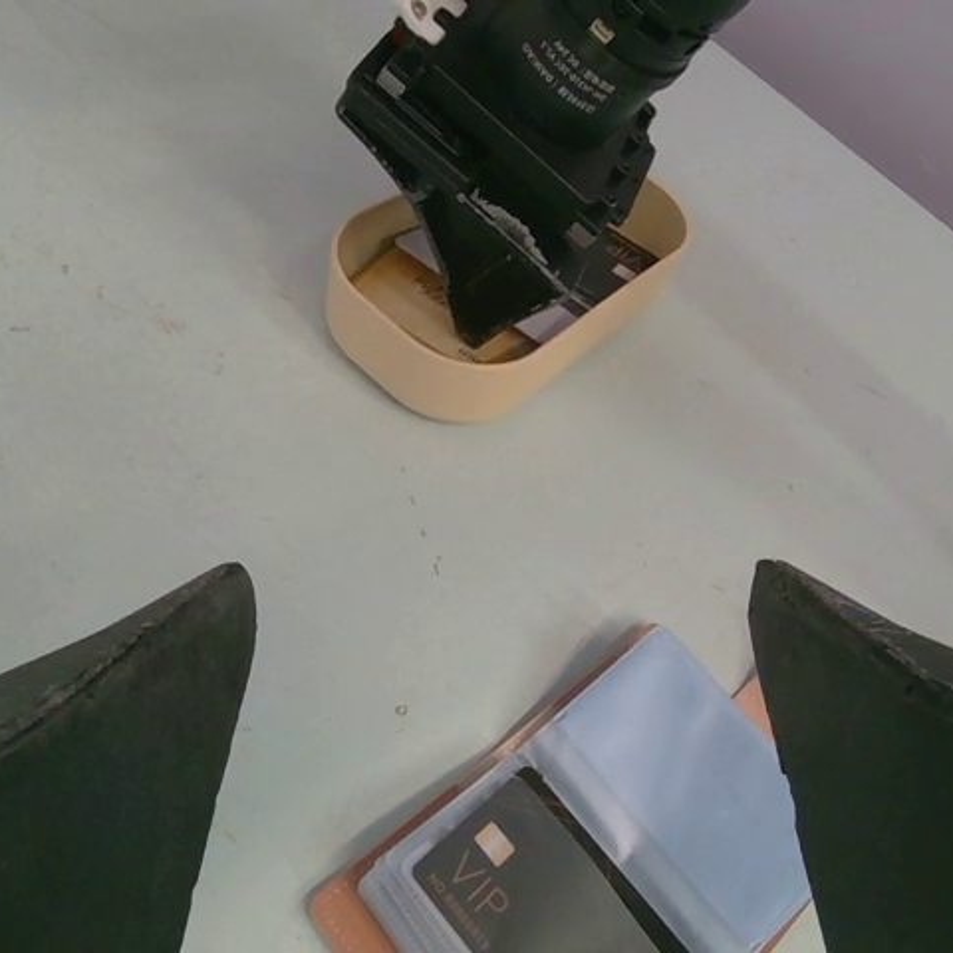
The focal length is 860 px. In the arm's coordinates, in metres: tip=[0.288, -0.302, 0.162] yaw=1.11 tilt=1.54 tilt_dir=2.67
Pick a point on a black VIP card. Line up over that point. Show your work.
Black VIP card: at (527, 888)
Going straight down, the gripper lands at: (372, 825)
Gap right in the image ~ 0.046 m
Gap up in the image ~ -0.018 m
Image right, in the arm's axes = (cos(yaw), sin(yaw)) = (cos(1.11), sin(1.11)) = (0.445, 0.896)
Image up, in the arm's axes = (-sin(yaw), cos(yaw)) = (-0.896, 0.445)
Move = gap right * image right + gap up * image up = 0.046 * (0.445, 0.896) + (-0.018) * (-0.896, 0.445) = (0.037, 0.033) m
New position = tip + move = (0.288, -0.302) + (0.037, 0.033) = (0.325, -0.269) m
Length of the move = sqrt(0.037**2 + 0.033**2) = 0.050 m
Already lined up (within 0.02 m)? 0.050 >= 0.02, so no
